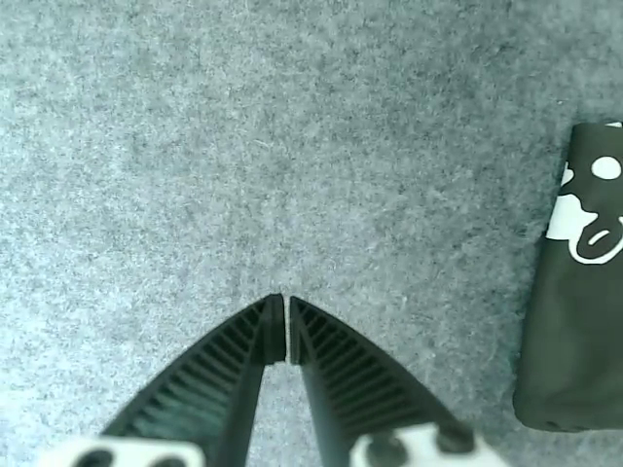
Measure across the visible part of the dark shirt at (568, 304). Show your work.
Physical size ~ 15.2 cm
Opposite edges: (568, 150), (568, 431)
Size in pixels = 431 - 150 = 281 px
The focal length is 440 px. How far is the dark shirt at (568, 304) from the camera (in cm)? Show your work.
Depth = focal length * physical size / size in pixels = 440 * 15.2 / 281 = 23.8 cm
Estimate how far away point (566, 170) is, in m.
0.219
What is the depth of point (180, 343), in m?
0.244
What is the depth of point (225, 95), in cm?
21.3
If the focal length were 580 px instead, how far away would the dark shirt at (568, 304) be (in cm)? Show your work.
Depth = focal length * physical size / size in pixels = 580 * 15.2 / 281 = 31.4 cm
